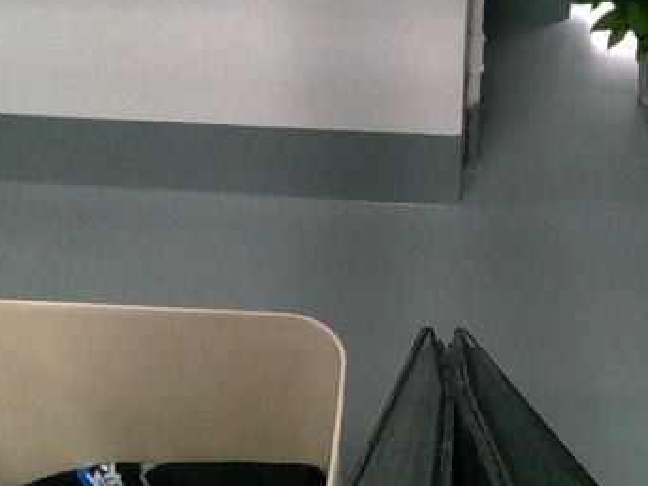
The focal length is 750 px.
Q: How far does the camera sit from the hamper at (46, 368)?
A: 64.1 centimeters
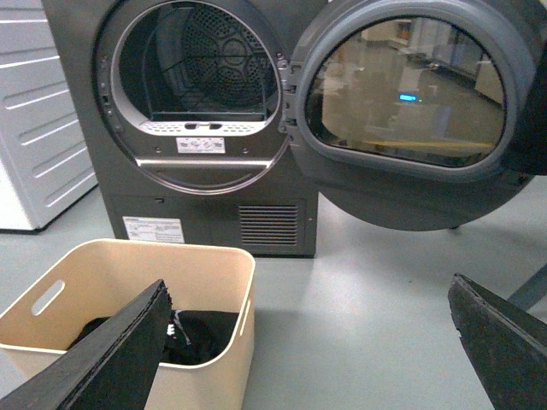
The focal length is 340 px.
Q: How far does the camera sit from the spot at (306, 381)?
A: 65.7 centimeters
